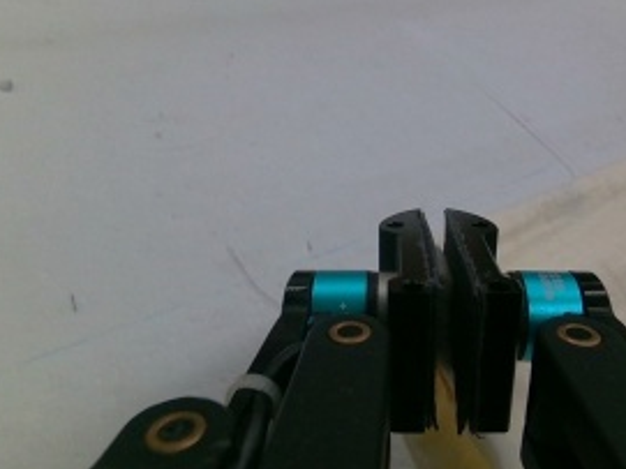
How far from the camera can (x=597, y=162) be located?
209mm

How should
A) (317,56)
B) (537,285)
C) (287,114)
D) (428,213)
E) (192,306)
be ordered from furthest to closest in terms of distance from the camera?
(317,56), (287,114), (428,213), (192,306), (537,285)

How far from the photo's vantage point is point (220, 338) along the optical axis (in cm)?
13.7

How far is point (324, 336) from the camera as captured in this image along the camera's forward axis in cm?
7.1

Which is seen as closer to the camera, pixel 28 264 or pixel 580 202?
pixel 28 264

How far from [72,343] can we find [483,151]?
0.161 metres

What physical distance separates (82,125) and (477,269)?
0.157 m

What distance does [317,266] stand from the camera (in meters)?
0.156

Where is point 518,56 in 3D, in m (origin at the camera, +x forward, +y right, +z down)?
(0.265, 0.114, -0.099)

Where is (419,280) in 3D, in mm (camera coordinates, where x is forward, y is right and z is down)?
(78, 17, 7)

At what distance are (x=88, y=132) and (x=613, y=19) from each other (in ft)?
1.113

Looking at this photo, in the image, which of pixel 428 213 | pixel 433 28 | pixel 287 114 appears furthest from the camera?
pixel 433 28

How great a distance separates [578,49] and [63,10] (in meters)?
0.273

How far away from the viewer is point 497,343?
75mm

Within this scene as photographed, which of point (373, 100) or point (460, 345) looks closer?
point (460, 345)

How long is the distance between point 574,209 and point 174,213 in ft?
0.485

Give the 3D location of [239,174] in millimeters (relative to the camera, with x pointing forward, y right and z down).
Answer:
(179, -25, -21)

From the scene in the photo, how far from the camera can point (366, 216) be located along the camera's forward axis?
6.78 inches

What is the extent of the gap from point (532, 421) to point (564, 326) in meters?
0.016

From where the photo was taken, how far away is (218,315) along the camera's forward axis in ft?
0.466

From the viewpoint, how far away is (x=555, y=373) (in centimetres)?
6.2

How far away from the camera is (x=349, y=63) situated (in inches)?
9.33

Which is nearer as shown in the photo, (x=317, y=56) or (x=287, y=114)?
(x=287, y=114)
